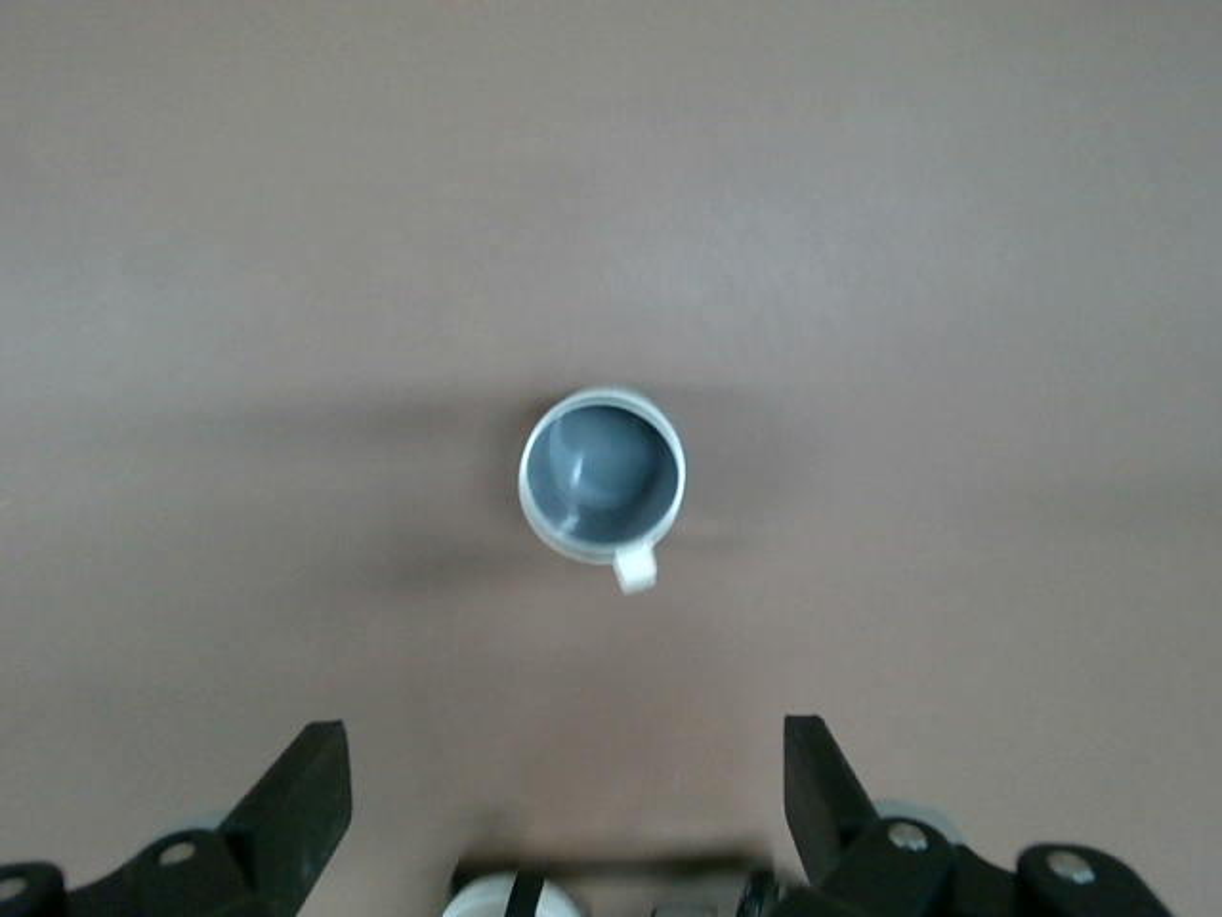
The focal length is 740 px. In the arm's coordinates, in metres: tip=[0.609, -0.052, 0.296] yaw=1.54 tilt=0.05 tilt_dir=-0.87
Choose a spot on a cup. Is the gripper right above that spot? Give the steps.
Cup: at (604, 467)
Going straight down, the gripper lands at: (611, 488)
Error right in the picture ≈ -0.004 m
Error up in the picture ≈ 0.014 m
Picture right, in the arm's axes = (cos(yaw), sin(yaw)) = (cos(1.54), sin(1.54)) = (0.031, 1.000)
Picture up, in the arm's axes = (-sin(yaw), cos(yaw)) = (-1.000, 0.031)
Move = error right * picture right + error up * picture up = -0.004 * (0.031, 1.000) + 0.014 * (-1.000, 0.031) = (-0.014, -0.004) m
Goal = tip + move = (0.609, -0.052) + (-0.014, -0.004) = (0.595, -0.056) m
Length of the move = sqrt((-0.014)^2 + (-0.004)^2) = 0.015 m
Lined up (within 0.02 m)? 0.015 < 0.02, so yes
